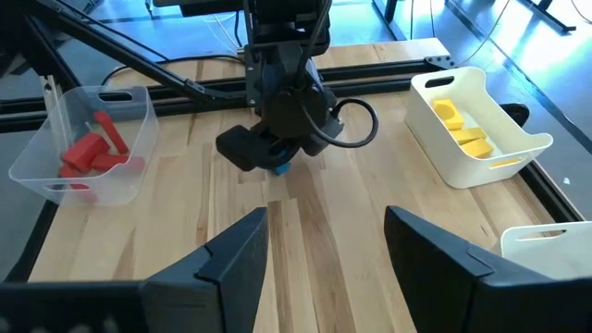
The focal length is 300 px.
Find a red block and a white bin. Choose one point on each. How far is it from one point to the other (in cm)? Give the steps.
Red block: pixel (91, 146), depth ≈ 48.2 cm
White bin: pixel (465, 171), depth ≈ 43.2 cm
Difference across the image ≈ 58.1 cm
Depth difference = 48.2 - 43.2 = 5.0 cm
Straight-line distance = √(difference across the image² + depth difference²) = √(58.1² + 5.0²) = 58.3 cm
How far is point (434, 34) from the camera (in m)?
2.54
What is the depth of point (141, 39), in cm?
238.8
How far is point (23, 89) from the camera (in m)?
2.12
